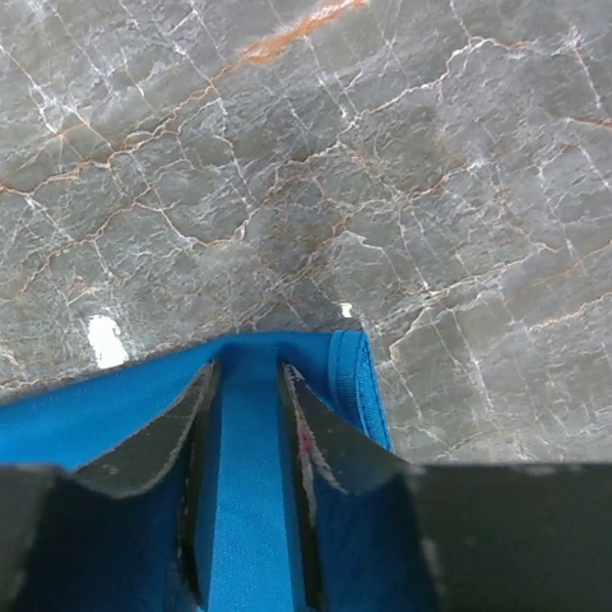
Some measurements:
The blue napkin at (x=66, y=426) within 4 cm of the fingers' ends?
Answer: No
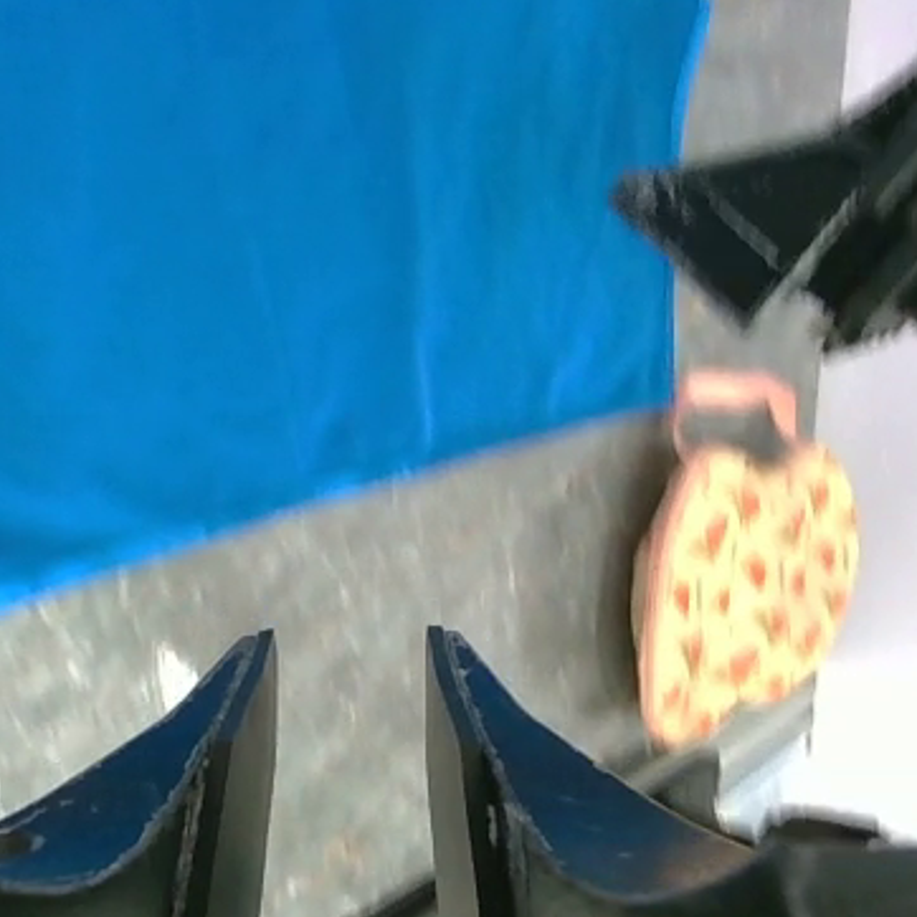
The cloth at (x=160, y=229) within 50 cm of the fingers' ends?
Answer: Yes
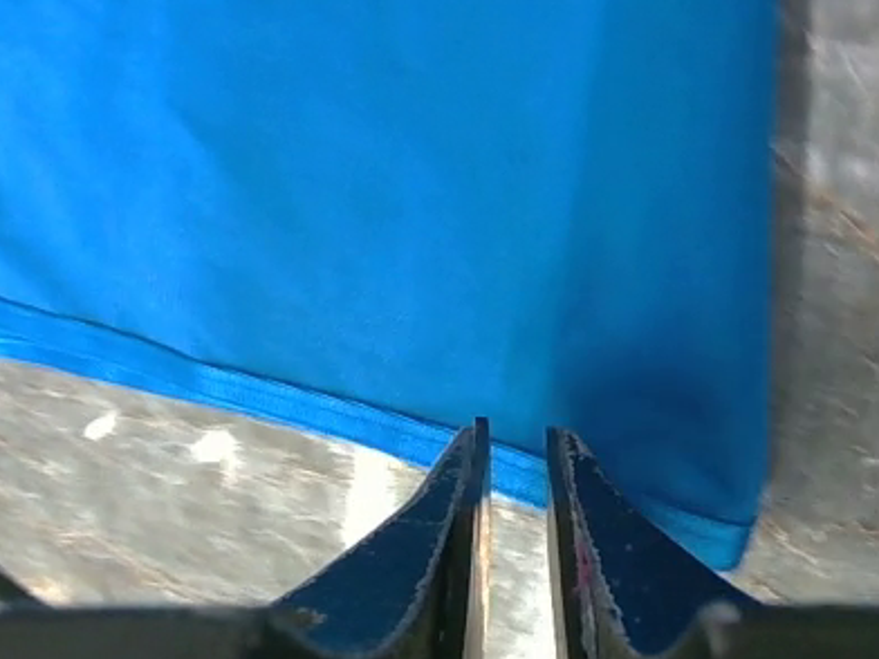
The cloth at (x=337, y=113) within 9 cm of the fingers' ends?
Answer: Yes
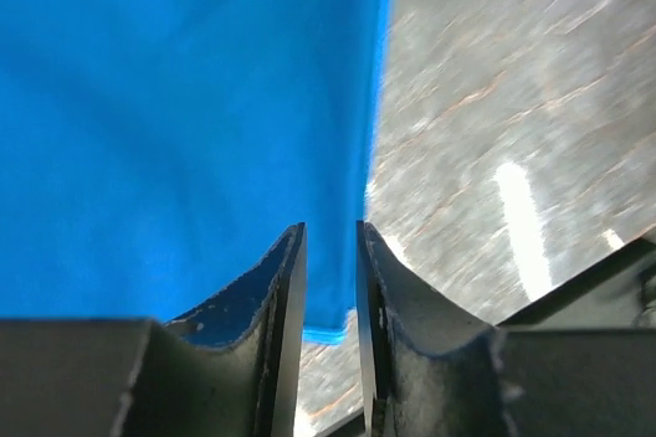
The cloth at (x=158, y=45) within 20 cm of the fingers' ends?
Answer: Yes
